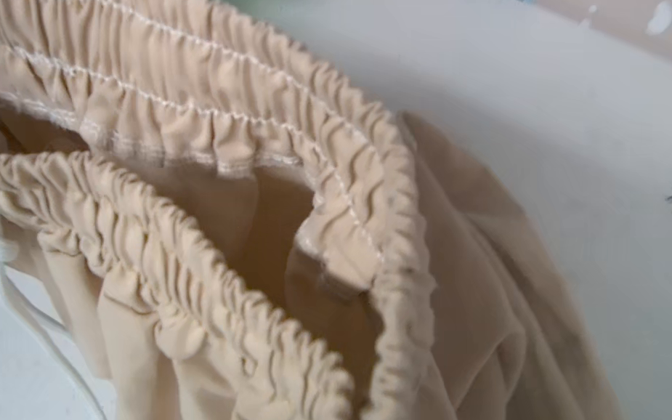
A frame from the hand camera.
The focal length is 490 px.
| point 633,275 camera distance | 339 millimetres |
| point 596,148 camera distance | 390 millimetres |
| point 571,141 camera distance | 394 millimetres |
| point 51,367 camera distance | 317 millimetres |
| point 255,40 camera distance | 105 millimetres |
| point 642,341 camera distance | 318 millimetres |
